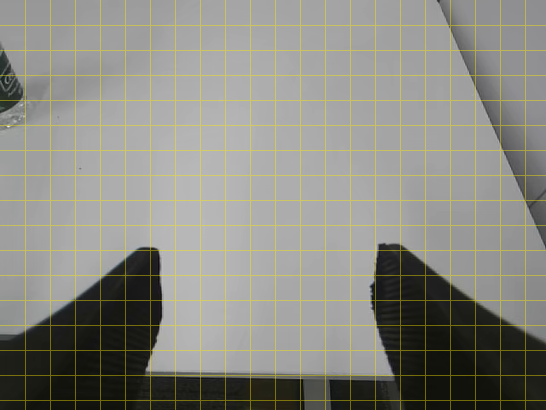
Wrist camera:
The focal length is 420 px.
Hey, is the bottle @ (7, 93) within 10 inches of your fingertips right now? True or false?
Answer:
false
